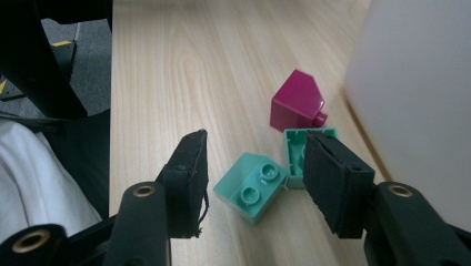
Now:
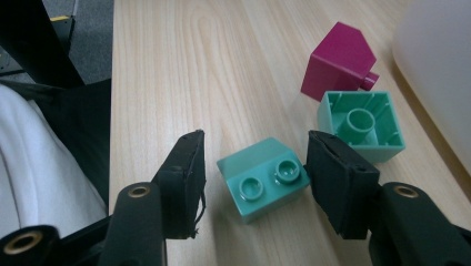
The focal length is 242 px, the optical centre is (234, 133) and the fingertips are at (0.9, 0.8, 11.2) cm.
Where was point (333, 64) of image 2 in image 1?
[289, 107]
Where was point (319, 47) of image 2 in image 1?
[279, 91]
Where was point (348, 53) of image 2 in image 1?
[302, 97]
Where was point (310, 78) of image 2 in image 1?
[275, 116]
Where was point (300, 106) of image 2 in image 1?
[269, 139]
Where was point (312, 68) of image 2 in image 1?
[275, 109]
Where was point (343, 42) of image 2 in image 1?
[299, 87]
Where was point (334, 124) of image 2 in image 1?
[295, 155]
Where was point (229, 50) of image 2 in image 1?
[210, 90]
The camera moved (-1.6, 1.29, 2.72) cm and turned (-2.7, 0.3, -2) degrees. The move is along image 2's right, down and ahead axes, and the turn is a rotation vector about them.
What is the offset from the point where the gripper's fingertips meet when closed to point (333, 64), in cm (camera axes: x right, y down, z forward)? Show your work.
In image 1: (289, 107)
Lens distortion: small
Without the rotation = (289, 107) rotated by (2.7, -0.3, 2) degrees = (289, 97)
Shift in x = 289 - 333 = -44 px
Pixels from centre = 289 - 234 = 55 px
Depth = (focal length × move right - pixels from centre × move ahead) / shift = (242 × (-1.6) - 55 × 2.72) / (-44) = (-387.2 - 149.6) / (-44) = -536.8 / (-44) = 12.2 cm
Right of the camera = (x - centre x) × depth / focal length = (333 - 234) × 12.2 / 242 = 5.0 cm
Down from the camera = (y - centre y) × depth / focal length = (64 - 133) × 12.2 / 242 = -3.5 cm
Offset = (right, down, depth) - fingertips = (5.0, -3.5, 12.2) - (0.9, 0.8, 11.2) = (4.1, -4.3, 1.0) cm
Between the fingers? no
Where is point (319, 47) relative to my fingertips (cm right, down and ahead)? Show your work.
In image 1: (279, 91)
Lens distortion: small
Without the rotation = (279, 91) rotated by (2.7, -0.3, 2) degrees = (280, 81)
Shift in x = 280 - 319 = -39 px
Pixels from centre = 280 - 234 = 46 px
Depth = (focal length × move right - pixels from centre × move ahead) / shift = (242 × (-1.6) - 46 × 2.72) / (-39) = (-387.2 - 125.12) / (-39) = -512.32 / (-39) = 13.1 cm
Right of the camera = (x - centre x) × depth / focal length = (319 - 234) × 13.1 / 242 = 4.6 cm
Down from the camera = (y - centre y) × depth / focal length = (47 - 133) × 13.1 / 242 = -4.7 cm
Offset = (right, down, depth) - fingertips = (4.6, -4.7, 13.1) - (0.9, 0.8, 11.2) = (3.7, -5.5, 1.9) cm
Between the fingers? no
